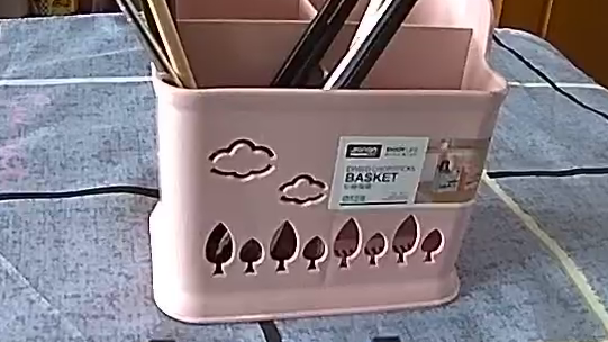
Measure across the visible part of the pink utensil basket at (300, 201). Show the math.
Physical span ≈ 13.7 cm
Edge pixels: (158, 137), (487, 148)
Span in pixels = √((487 − 158)² + (148 − 137)²) = 329 px
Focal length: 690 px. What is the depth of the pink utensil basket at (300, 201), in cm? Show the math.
Distance = focal length × physical span ÷ span in pixels = 690 × 13.7 ÷ 329 = 28.7 cm
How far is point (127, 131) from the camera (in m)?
0.435
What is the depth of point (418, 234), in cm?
30.5
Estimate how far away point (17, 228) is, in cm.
34.3
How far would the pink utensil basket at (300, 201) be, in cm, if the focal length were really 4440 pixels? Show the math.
Distance = focal length × physical span ÷ span in pixels = 4440 × 13.7 ÷ 329 = 184.9 cm
